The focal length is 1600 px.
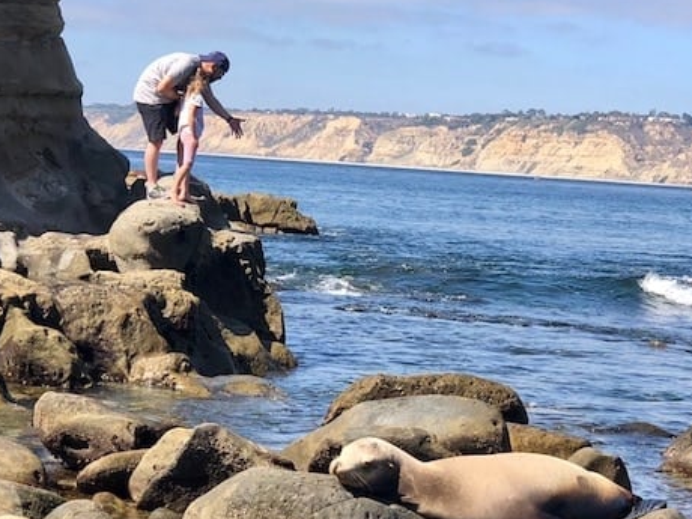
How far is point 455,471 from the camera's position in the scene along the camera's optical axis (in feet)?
26.4

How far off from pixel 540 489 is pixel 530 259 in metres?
38.2

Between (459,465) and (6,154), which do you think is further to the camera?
(6,154)

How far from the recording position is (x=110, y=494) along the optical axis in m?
9.74

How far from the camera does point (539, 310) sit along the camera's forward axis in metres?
30.6

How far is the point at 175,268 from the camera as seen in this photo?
688 inches

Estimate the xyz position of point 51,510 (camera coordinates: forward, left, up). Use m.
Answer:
(8.68, 1.59, -1.36)

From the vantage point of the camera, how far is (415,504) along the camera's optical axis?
7832mm

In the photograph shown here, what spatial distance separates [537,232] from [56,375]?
5260 centimetres

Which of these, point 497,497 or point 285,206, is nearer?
point 497,497

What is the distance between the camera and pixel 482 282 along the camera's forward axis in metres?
35.6

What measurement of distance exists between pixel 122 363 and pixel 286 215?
1350 inches

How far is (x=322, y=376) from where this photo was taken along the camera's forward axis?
56.5 ft

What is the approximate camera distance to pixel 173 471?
9427 mm

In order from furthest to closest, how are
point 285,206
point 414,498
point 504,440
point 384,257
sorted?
1. point 285,206
2. point 384,257
3. point 504,440
4. point 414,498

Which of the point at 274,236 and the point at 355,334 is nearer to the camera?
the point at 355,334

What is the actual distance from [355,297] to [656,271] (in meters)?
17.1

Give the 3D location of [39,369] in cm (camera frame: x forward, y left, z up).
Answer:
(1405, 268, -96)

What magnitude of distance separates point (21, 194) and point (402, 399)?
35.9 feet

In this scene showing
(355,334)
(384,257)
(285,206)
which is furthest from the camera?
(285,206)

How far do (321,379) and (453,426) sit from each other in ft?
24.4

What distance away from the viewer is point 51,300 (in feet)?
48.5

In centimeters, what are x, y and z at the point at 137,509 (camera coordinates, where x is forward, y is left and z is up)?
(951, 124, -148)
